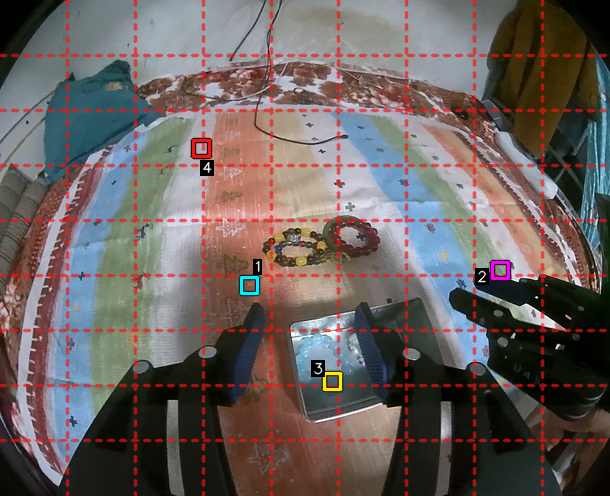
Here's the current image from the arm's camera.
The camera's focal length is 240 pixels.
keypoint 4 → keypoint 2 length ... 0.662 m
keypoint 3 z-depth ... 0.225 m
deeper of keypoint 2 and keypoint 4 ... keypoint 4
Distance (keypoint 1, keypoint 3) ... 0.148 m
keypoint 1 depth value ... 0.276 m
